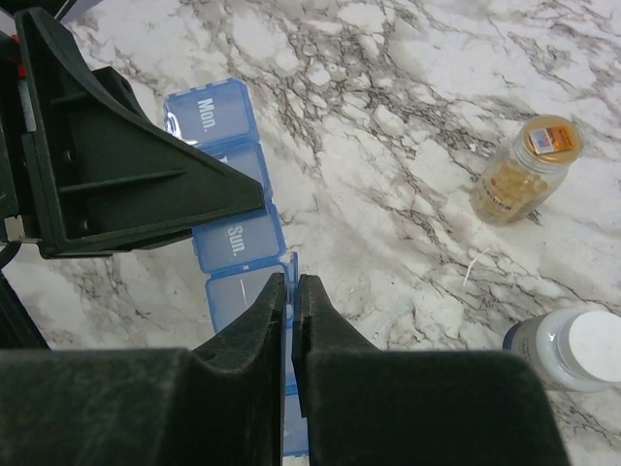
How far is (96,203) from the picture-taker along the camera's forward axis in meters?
0.16

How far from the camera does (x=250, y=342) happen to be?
0.08m

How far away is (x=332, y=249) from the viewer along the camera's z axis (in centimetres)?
33.3

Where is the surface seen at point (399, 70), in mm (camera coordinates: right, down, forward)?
(91, -171, 396)

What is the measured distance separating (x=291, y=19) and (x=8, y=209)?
15.11 inches

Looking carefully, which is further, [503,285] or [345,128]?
[345,128]

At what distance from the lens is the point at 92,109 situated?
6.41 inches

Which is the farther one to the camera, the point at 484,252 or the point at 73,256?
the point at 484,252

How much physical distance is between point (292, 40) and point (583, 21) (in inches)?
12.22

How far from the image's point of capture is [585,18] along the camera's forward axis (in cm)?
40.2

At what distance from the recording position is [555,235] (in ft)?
1.05

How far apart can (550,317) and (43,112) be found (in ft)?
0.95

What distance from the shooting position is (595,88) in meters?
0.37

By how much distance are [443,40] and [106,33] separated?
15.41 inches

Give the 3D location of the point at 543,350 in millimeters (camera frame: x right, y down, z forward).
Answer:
(141, 71, 230)

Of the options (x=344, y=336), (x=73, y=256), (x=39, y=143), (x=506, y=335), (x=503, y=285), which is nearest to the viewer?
(x=344, y=336)

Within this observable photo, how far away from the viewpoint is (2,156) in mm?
147
